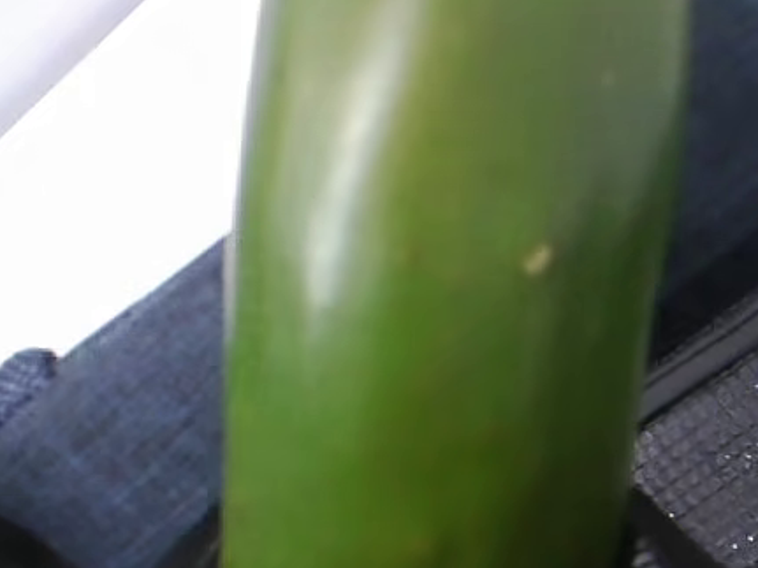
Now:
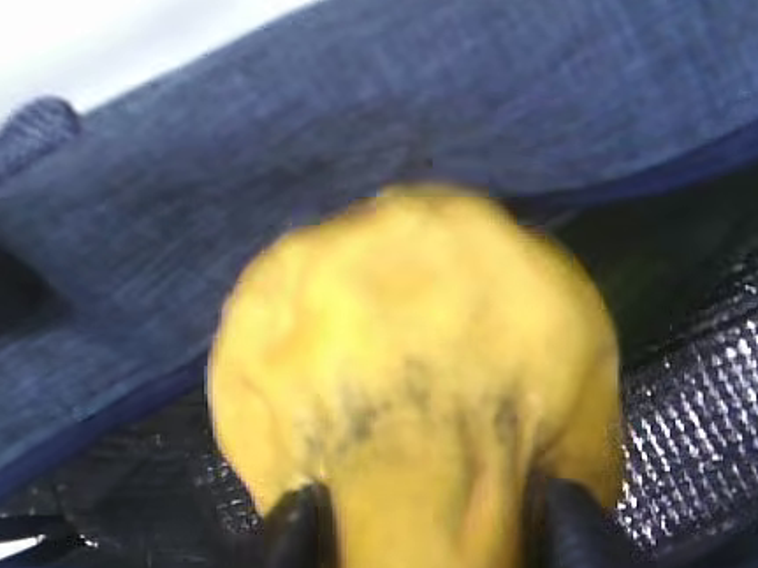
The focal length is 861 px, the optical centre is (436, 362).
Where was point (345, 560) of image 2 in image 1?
moved
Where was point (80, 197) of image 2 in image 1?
[60, 447]
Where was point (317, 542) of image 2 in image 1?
on the gripper
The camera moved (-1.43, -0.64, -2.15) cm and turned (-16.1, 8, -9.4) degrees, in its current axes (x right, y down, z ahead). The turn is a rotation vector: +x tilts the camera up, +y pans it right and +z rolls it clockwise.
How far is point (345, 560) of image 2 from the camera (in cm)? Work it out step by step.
In image 1: it moved, so can't triangulate
Depth by eye ≈ 10.3 cm
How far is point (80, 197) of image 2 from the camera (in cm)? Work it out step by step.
In image 1: (60, 447)
Lens distortion: small
Without the rotation = (60, 447) rotated by (16.1, -8, 9.4) degrees = (-94, 120)
Disparity in x = -94 - 80 = -174 px
Pixels from centre = -94 - 436 = -530 px
Depth = (focal length * move right - pixels from centre * move ahead) / disparity = (861 * (-1.43) - (-530) * (-2.15)) / (-174) = (-1231.23 - 1139.5) / (-174) = -2370.73 / (-174) = 13.6 cm
